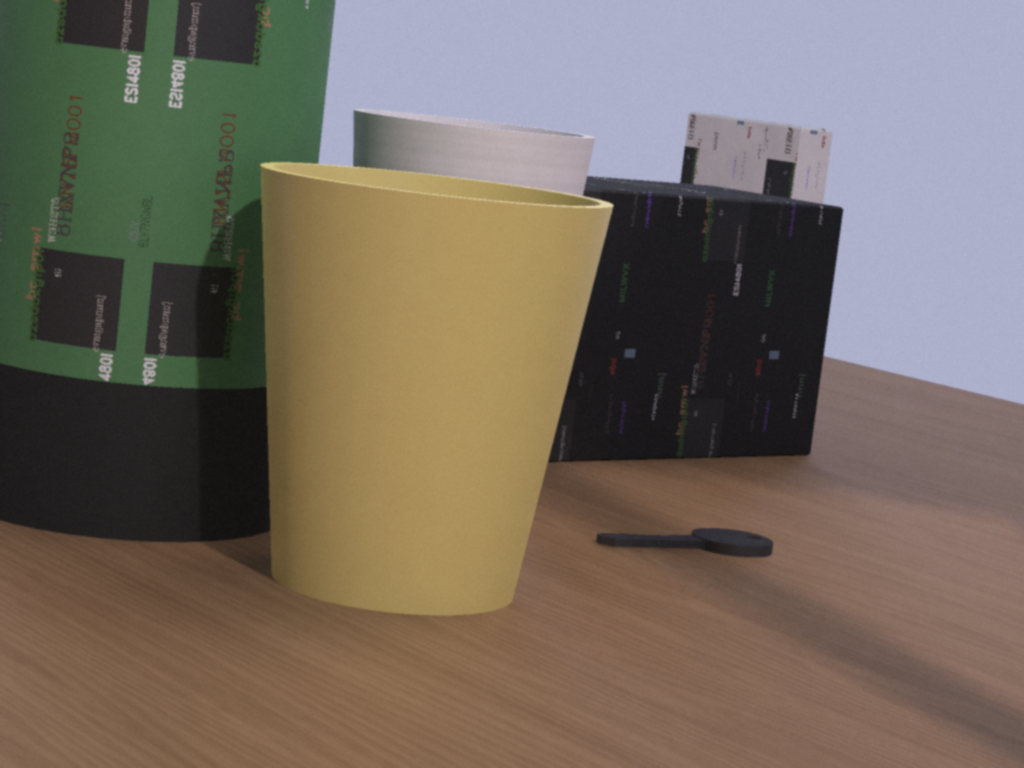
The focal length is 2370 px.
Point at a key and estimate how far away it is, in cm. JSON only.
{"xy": [698, 540], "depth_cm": 67.5}
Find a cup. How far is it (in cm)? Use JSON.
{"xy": [415, 377], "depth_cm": 54.3}
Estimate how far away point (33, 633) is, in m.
0.502
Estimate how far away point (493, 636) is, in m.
0.547
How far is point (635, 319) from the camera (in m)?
0.806
